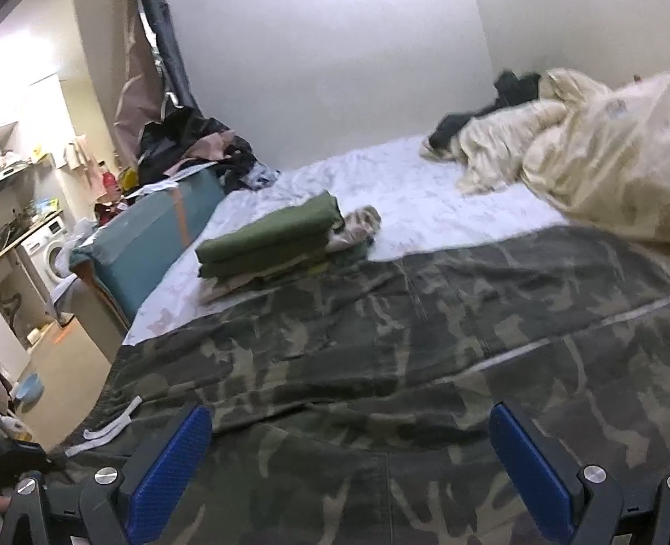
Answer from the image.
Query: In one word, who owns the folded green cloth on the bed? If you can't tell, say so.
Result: Unknown
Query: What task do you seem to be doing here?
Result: Handling or folding fabric on a bed
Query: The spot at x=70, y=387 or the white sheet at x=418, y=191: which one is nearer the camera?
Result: white sheet at x=418, y=191
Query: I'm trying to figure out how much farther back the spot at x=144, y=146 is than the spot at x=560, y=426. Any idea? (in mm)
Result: 866
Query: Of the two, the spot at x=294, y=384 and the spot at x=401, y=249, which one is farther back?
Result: spot at x=401, y=249
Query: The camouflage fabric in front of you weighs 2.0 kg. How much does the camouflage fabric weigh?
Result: 2.0 kg
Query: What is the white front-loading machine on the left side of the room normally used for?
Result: Washing clothes
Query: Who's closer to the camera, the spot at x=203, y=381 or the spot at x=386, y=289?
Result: spot at x=203, y=381
